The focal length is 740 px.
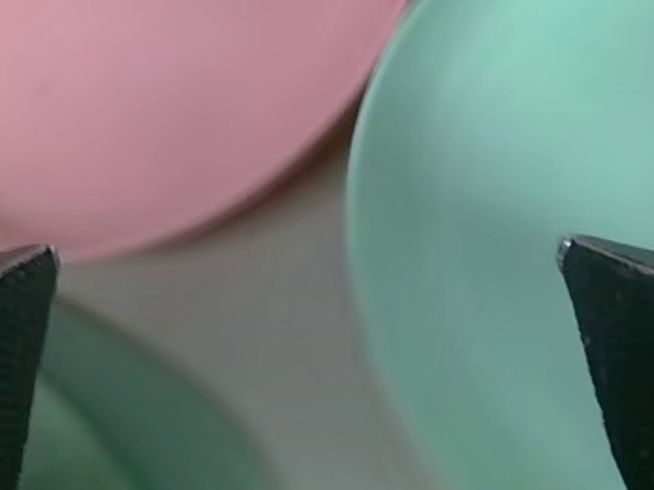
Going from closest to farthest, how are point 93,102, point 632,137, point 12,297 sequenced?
point 12,297 < point 632,137 < point 93,102

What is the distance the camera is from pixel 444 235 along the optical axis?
0.185 m

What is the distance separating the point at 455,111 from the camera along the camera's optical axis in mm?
191

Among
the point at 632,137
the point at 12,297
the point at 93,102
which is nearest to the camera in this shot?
the point at 12,297

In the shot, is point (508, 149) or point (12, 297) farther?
point (508, 149)

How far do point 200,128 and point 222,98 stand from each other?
0.011 m

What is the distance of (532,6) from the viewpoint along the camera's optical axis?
198 mm

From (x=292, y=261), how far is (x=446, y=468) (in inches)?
2.50

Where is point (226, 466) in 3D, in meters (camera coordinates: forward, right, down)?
(0.181, -0.025, 0.054)

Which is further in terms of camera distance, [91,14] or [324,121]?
[91,14]

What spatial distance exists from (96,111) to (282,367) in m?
0.106

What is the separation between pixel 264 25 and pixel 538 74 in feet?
0.268

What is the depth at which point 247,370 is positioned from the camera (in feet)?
0.613

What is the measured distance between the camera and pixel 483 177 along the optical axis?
186 millimetres

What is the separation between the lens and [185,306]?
0.644ft

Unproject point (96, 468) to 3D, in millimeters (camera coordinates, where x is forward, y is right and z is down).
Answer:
(186, -59, 57)

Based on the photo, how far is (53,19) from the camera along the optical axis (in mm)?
250

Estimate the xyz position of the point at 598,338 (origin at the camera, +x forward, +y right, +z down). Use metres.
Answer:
(0.097, 0.033, 0.012)

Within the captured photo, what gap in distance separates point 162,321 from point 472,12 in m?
0.115

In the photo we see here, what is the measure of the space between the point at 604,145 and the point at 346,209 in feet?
0.207

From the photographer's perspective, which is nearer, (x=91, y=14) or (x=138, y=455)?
(x=138, y=455)

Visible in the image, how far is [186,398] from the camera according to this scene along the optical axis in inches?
7.41

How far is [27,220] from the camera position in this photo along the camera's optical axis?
0.705ft
